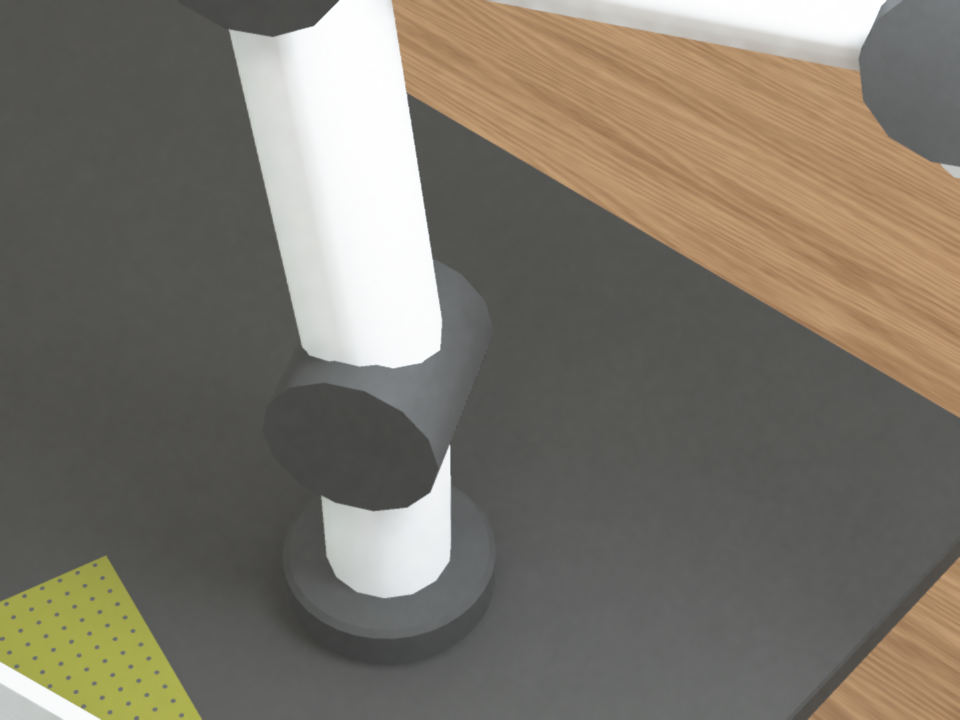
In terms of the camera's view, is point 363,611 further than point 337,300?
Yes

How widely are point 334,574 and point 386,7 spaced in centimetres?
42.0

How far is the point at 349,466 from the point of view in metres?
1.068

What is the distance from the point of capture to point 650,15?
855mm

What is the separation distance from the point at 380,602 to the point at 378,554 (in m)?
0.043

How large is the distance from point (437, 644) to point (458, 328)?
0.220 meters

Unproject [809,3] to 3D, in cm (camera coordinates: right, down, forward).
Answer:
(14.6, -15.8, 84.0)

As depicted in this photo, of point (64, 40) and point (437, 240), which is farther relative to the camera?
point (64, 40)

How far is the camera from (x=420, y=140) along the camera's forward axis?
1.542m

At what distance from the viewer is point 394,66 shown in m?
0.926

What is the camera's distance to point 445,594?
1.182 m

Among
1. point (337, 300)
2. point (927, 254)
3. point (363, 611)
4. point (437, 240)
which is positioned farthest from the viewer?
point (927, 254)

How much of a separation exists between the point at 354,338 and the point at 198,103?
61.6 cm

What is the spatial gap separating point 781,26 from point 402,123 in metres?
0.203

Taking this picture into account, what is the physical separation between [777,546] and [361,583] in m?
0.282

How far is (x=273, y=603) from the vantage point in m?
1.220

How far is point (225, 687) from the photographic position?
117.5cm

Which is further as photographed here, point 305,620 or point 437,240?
point 437,240

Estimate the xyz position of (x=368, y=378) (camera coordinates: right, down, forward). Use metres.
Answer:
(-0.060, 0.010, 1.025)

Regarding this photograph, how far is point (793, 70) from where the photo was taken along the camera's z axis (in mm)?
2947

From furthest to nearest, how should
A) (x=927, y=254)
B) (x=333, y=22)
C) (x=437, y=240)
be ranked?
(x=927, y=254)
(x=437, y=240)
(x=333, y=22)

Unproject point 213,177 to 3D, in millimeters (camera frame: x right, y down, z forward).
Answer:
(-212, -145, 1510)

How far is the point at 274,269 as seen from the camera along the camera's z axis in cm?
143.6
